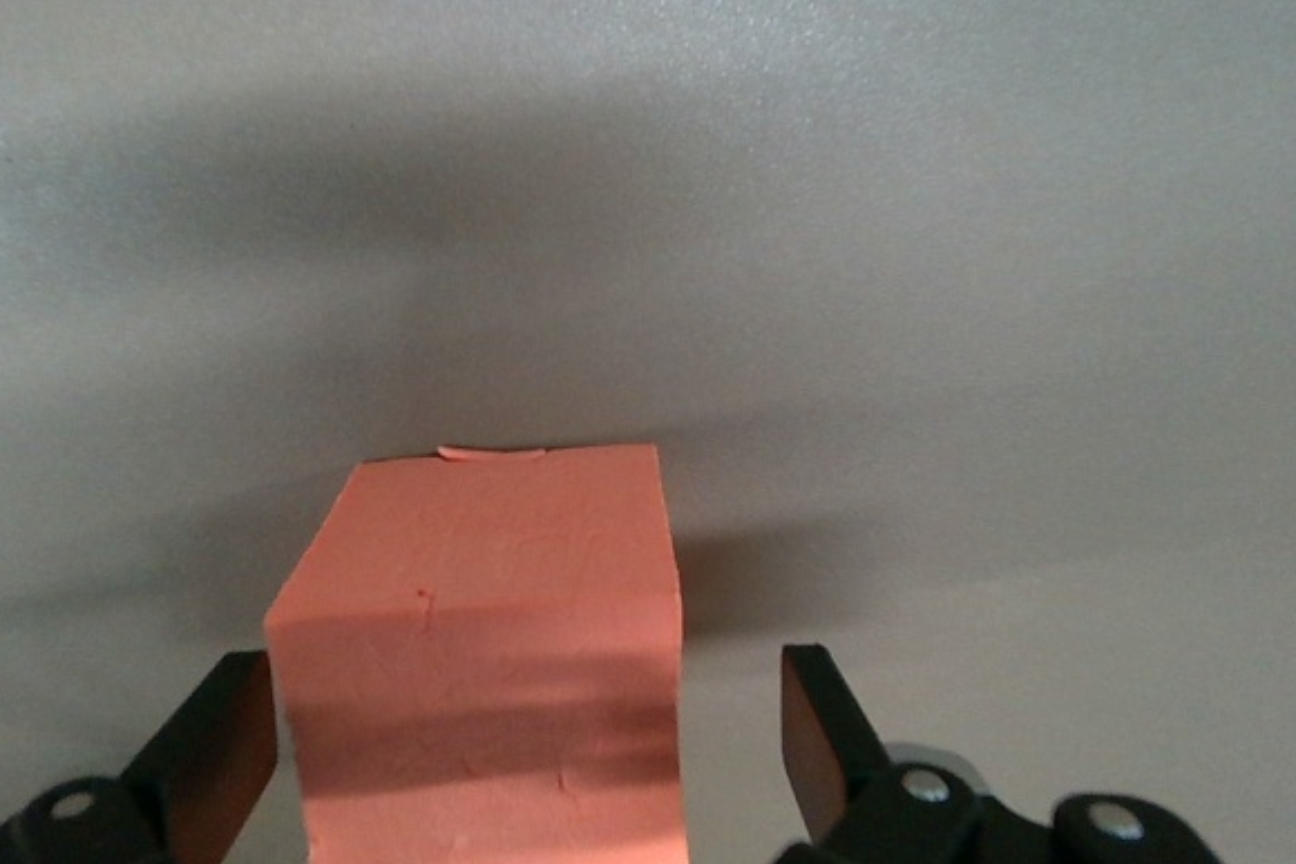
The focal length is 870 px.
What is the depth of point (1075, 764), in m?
0.201
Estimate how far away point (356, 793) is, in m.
0.132
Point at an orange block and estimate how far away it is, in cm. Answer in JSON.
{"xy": [474, 628], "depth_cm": 12.5}
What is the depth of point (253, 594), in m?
0.188
